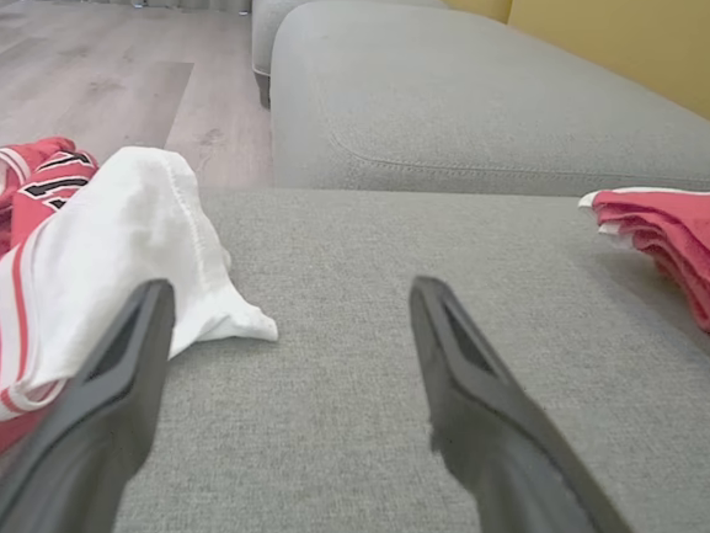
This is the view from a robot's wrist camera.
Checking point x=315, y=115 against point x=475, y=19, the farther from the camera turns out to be point x=475, y=19.
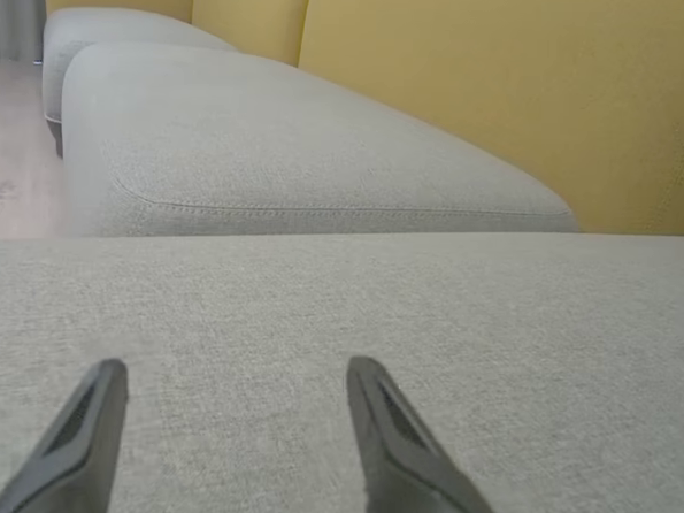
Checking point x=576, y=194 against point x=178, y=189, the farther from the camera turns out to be point x=576, y=194.
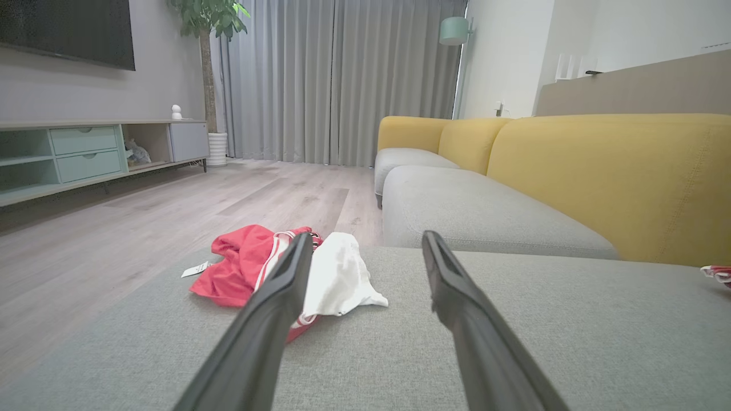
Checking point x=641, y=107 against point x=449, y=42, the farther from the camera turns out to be point x=449, y=42.
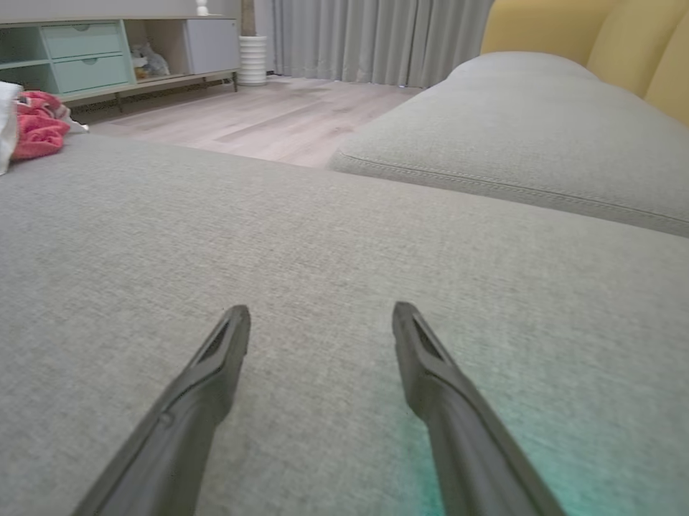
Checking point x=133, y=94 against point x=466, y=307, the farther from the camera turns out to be point x=133, y=94.
